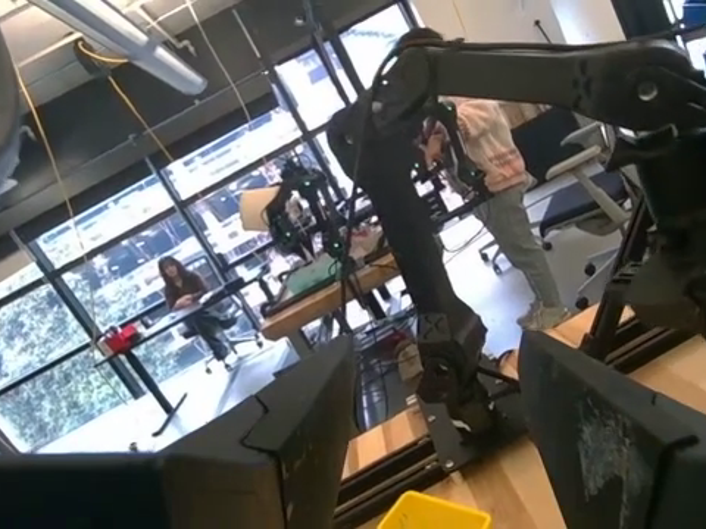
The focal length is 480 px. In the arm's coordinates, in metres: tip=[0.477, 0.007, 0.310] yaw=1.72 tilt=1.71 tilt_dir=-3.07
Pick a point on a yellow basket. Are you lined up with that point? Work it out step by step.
Yellow basket: pixel (427, 507)
Spot straight below the gripper: below the picture
Offset right in the picture ≈ -0.118 m
Offset up in the picture ≈ 0.304 m
Picture right, in the arm's axes = (cos(yaw), sin(yaw)) = (cos(1.72), sin(1.72)) = (-0.149, 0.989)
Picture up, in the arm's axes = (-sin(yaw), cos(yaw)) = (-0.989, -0.149)
Move = offset right × picture right + offset up × picture up = -0.118 × (-0.149, 0.989) + 0.304 × (-0.989, -0.149) = (-0.283, -0.162) m
Goal = tip + move = (0.477, 0.007) + (-0.283, -0.162) = (0.194, -0.155) m
Length of the move = √((-0.283)² + (-0.162)²) = 0.326 m
Lined up (within 0.02 m)? 0.326 ≥ 0.02, so no
